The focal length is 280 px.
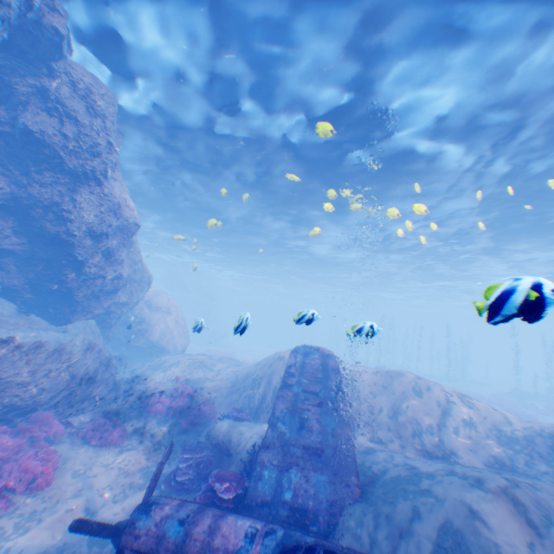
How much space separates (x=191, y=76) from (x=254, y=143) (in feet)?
12.5

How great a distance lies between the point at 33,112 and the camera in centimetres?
880

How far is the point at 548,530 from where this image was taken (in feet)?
14.4

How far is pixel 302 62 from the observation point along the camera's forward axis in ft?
28.7

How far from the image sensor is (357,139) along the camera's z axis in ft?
39.0

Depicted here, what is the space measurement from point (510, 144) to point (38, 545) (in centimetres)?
1877

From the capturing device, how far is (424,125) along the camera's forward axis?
10.7m

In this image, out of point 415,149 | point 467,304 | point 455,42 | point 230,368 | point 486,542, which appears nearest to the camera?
point 486,542

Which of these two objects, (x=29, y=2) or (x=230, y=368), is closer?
(x=29, y=2)

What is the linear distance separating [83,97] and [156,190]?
1004cm

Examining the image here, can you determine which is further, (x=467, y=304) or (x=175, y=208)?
(x=467, y=304)

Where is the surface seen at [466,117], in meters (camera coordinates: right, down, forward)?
(6.84, -5.78, 10.02)

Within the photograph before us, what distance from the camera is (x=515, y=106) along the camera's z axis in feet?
30.6

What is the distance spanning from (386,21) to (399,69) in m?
1.58

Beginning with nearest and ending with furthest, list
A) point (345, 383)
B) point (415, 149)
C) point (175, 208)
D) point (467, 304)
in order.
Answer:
point (345, 383)
point (415, 149)
point (175, 208)
point (467, 304)

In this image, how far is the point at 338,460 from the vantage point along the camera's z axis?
692 cm

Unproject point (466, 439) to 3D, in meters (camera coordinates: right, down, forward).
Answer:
(5.79, 4.97, 8.48)

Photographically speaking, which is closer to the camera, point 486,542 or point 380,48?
point 486,542

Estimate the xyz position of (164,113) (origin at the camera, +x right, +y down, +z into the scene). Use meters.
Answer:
(-4.81, -6.95, 11.80)

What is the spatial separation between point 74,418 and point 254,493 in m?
8.52

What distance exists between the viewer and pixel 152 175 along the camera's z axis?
17.3 m

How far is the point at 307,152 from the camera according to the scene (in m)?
13.2

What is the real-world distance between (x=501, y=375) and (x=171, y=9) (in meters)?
80.8
